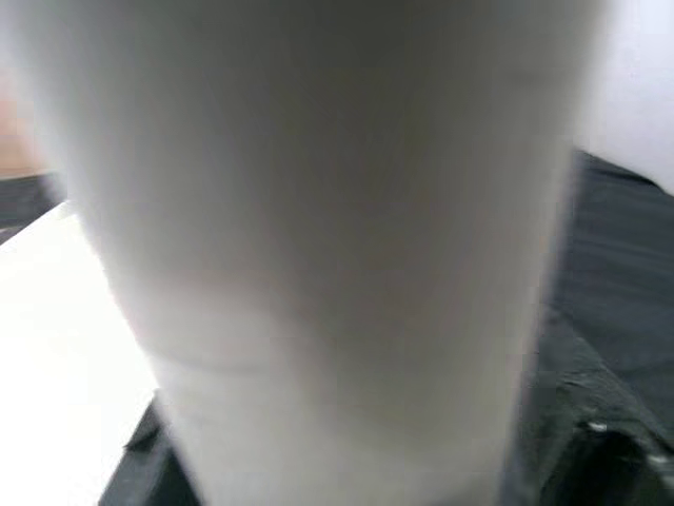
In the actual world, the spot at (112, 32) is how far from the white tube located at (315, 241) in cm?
2.9

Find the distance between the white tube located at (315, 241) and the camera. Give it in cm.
4.7

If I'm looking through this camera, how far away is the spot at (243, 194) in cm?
4.6

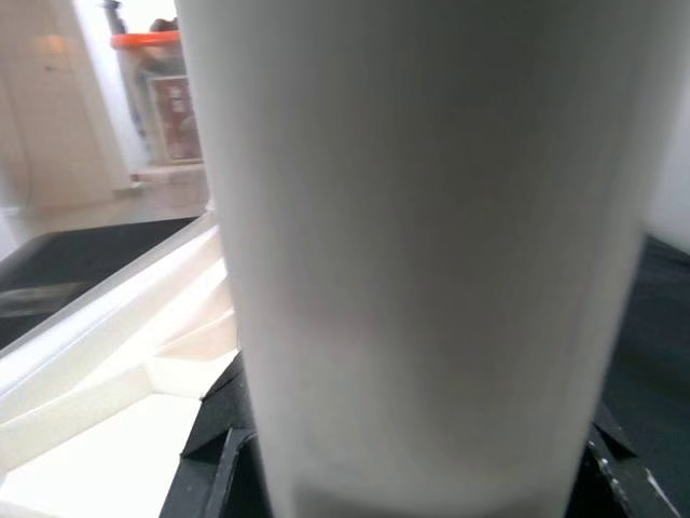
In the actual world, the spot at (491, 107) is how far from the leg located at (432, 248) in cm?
1.5

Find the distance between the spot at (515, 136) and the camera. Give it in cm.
4.0

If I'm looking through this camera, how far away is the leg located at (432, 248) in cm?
4.5

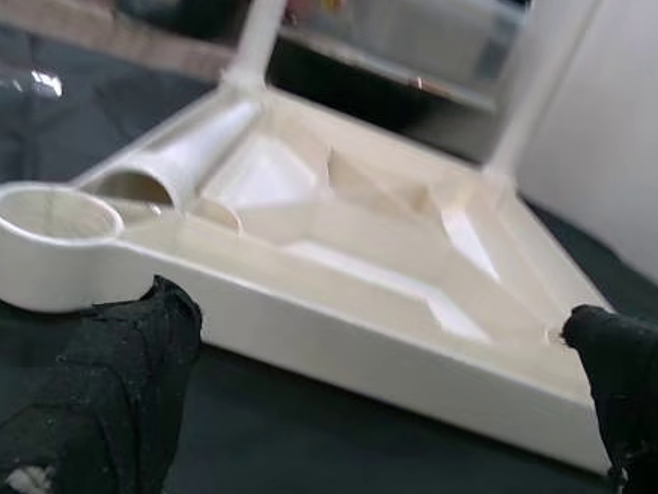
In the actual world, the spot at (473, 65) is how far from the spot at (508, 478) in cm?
65.3

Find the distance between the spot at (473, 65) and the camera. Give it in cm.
78.3

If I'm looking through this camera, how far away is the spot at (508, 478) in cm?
23.0

